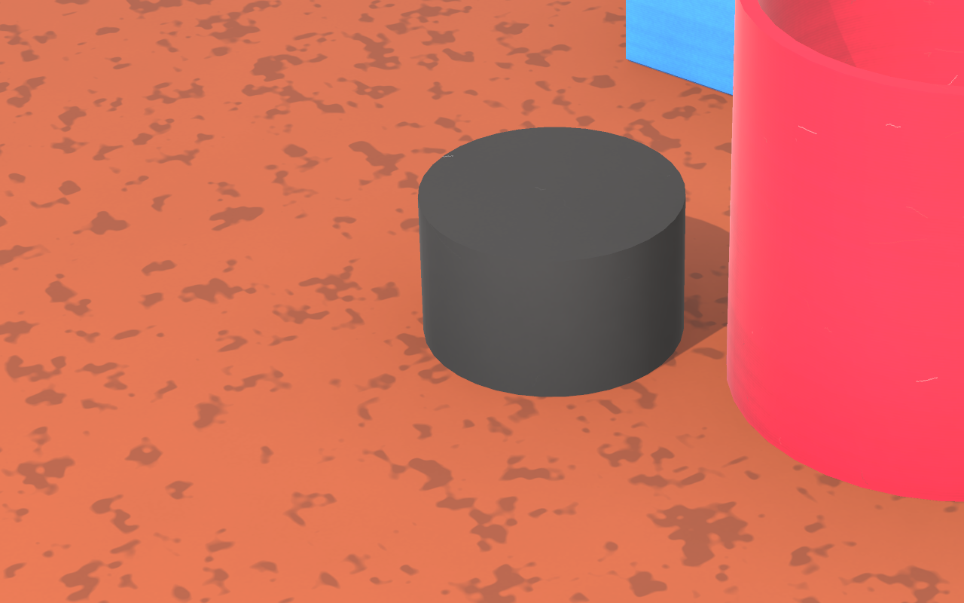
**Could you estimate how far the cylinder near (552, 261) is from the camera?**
around 20.3 inches

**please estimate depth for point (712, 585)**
around 19.0 inches

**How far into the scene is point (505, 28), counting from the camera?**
around 26.0 inches

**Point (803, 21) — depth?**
around 20.8 inches

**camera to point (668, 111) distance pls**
around 24.6 inches

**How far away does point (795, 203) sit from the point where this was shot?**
around 19.2 inches

